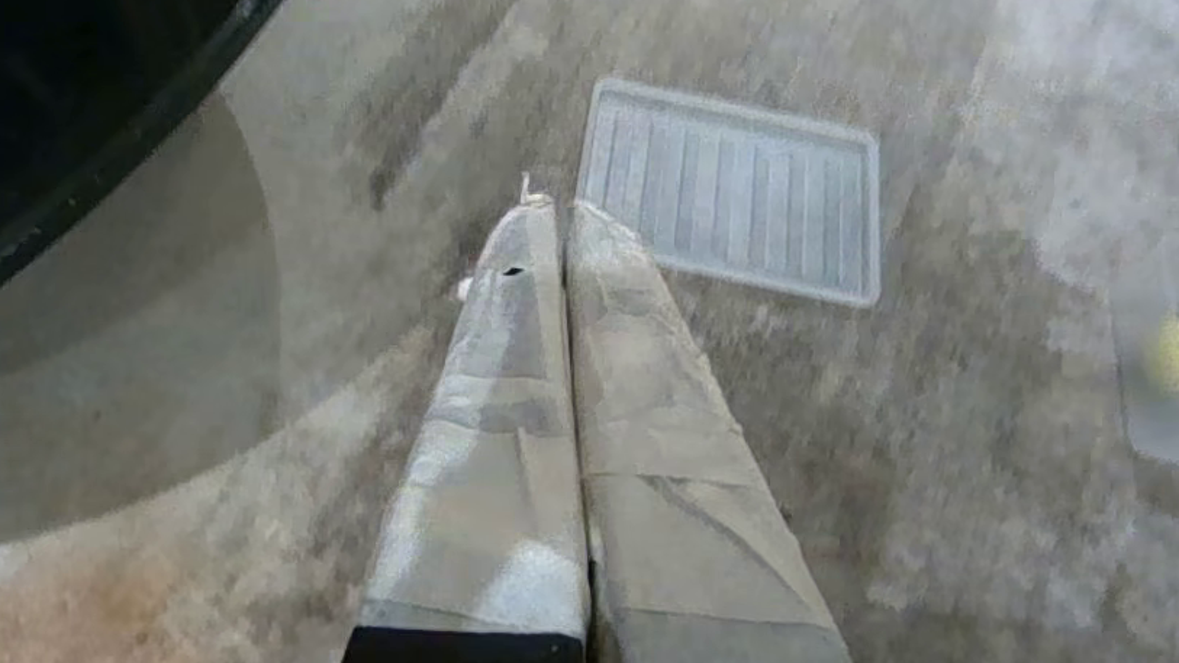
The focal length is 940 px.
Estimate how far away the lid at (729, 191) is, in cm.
85.1
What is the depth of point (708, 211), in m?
0.84
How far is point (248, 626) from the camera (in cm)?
65.7
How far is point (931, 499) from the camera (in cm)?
73.6
